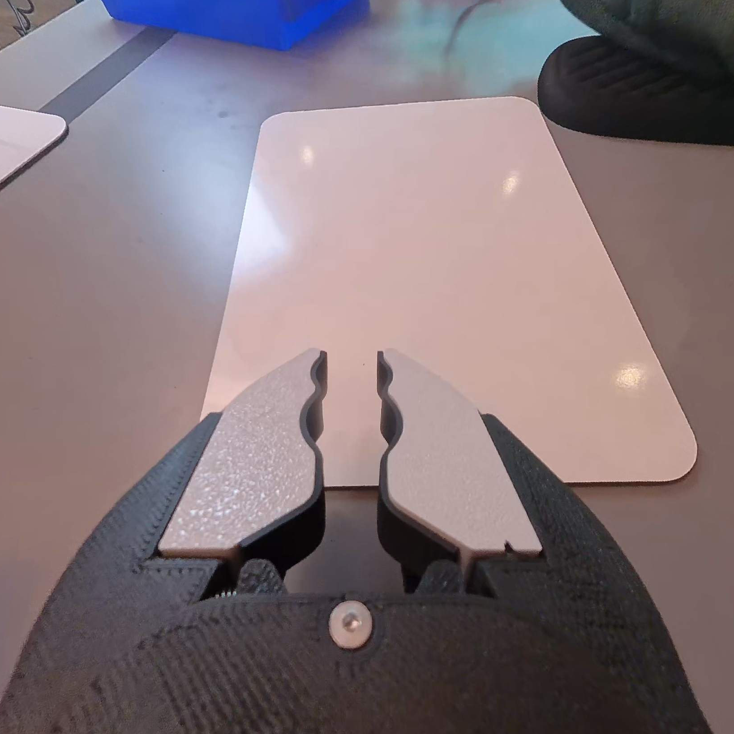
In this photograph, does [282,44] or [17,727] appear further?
[282,44]

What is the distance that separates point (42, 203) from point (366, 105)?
273 millimetres

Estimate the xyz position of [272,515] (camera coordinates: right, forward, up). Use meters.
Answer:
(-0.018, 0.067, -0.028)

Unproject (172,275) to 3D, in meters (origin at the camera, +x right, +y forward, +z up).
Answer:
(-0.125, 0.228, 0.058)

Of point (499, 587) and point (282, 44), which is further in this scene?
point (282, 44)

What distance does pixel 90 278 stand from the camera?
0.228 meters

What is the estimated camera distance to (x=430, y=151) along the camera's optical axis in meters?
0.285

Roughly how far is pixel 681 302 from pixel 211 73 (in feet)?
1.472

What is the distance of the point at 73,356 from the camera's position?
0.649 feet

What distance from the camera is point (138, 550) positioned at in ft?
0.197

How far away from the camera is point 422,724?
0.132ft

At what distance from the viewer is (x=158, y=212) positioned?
0.851ft

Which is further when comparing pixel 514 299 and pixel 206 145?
pixel 206 145

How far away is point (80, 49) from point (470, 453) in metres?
0.609

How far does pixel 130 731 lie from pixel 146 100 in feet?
1.512

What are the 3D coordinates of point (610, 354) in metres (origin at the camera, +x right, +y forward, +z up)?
(0.125, 0.191, 0.006)

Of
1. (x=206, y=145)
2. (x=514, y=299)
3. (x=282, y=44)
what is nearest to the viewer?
(x=514, y=299)

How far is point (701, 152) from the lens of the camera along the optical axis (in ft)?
0.902

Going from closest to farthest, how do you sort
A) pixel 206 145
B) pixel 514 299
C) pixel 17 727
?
pixel 17 727 → pixel 514 299 → pixel 206 145

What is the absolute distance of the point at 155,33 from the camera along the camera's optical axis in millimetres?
421

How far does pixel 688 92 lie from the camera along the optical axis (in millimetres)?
275

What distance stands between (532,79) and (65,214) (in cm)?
40.3
